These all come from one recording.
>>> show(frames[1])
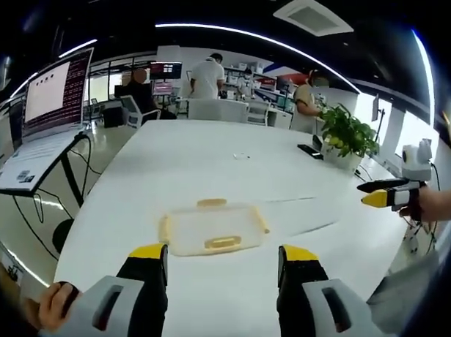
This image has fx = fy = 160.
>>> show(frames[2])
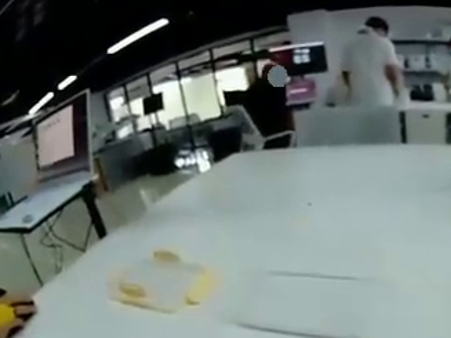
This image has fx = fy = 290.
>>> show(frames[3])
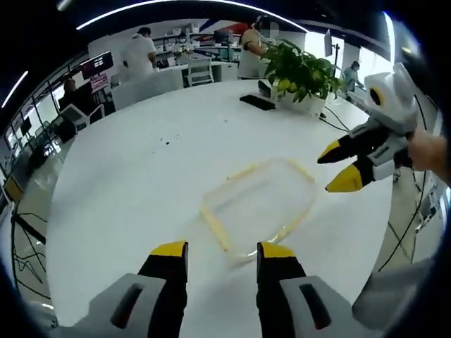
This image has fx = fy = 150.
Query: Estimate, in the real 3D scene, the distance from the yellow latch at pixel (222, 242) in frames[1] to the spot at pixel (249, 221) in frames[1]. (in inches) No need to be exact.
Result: 4
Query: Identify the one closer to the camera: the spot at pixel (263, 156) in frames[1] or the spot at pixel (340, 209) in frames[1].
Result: spot at pixel (340, 209) in frames[1]
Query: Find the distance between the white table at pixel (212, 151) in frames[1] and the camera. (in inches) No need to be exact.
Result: 23
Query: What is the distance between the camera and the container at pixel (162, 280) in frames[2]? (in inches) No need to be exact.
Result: 17
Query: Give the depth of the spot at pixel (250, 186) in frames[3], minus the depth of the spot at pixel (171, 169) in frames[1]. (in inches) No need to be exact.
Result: -6
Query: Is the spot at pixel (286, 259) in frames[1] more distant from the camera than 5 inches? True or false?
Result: False
